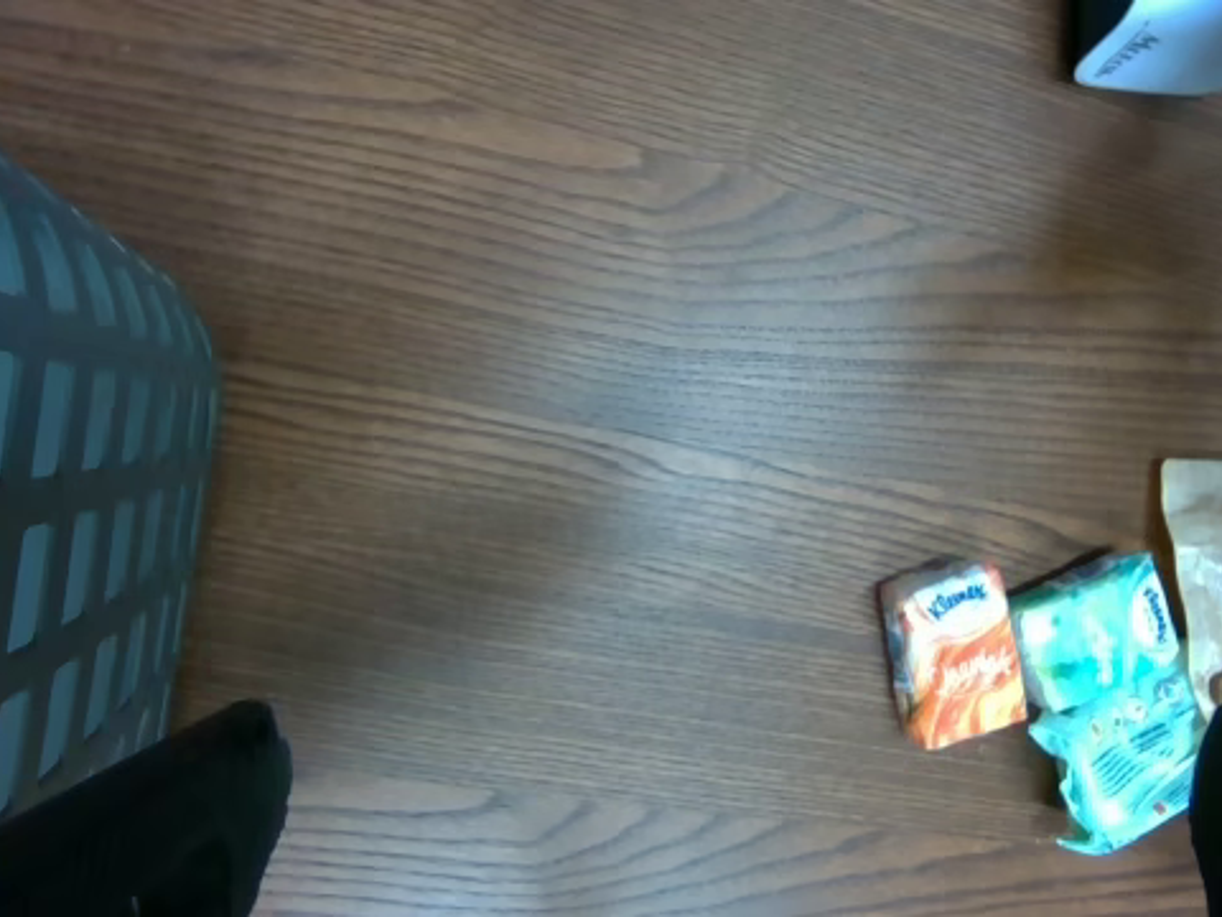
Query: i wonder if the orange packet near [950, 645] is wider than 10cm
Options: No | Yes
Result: No
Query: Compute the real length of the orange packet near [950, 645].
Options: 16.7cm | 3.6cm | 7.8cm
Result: 7.8cm
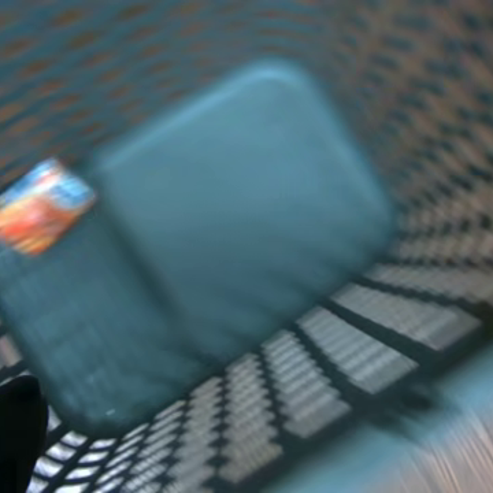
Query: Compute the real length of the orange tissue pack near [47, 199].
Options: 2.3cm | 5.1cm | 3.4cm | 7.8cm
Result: 7.8cm
